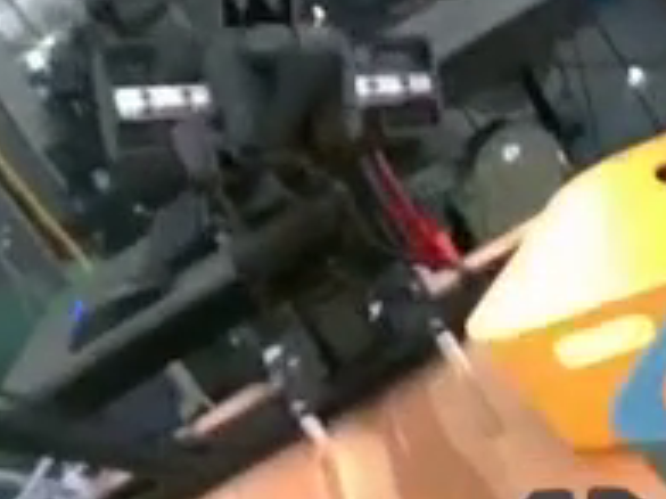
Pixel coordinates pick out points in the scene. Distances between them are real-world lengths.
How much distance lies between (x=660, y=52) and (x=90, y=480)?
3.144 m

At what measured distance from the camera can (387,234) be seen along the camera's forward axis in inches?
30.20

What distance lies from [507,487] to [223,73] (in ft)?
0.842

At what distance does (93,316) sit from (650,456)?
38.61 inches

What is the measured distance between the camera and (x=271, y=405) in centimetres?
80.8

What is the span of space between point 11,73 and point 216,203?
3.262 meters

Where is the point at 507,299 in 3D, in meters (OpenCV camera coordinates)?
(0.086, 0.024, 0.539)

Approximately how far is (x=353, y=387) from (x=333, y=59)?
0.839 ft

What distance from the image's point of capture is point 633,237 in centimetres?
63.9

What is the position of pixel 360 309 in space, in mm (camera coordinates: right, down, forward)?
(21, 42, 765)

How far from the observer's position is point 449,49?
3.874 feet

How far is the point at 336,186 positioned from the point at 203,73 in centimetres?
14.7

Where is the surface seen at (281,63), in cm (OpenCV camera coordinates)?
(-2.4, -9.4, 58.6)

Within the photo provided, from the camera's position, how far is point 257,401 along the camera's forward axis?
0.828m

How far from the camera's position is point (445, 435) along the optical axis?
62.6 centimetres

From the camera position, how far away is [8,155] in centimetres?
381.3

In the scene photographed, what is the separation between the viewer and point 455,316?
30.60 inches

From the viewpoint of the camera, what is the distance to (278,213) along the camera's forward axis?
0.732 m
